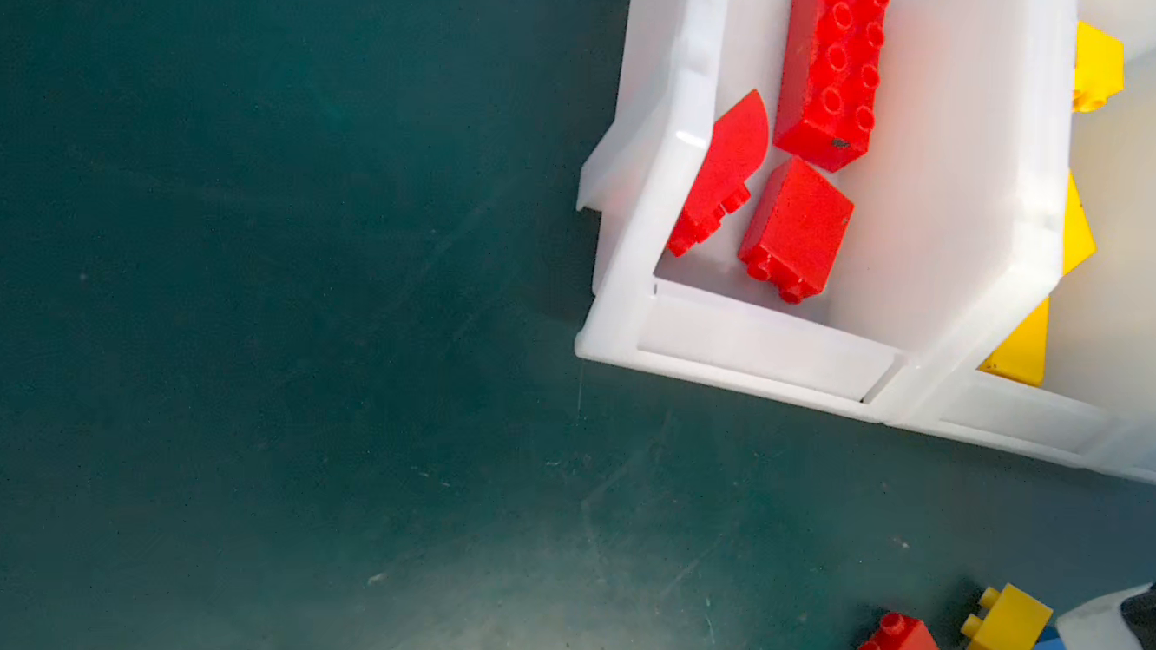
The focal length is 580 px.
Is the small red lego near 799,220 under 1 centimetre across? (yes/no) No
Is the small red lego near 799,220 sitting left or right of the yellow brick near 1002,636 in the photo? left
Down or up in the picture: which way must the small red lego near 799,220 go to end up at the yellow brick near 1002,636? down
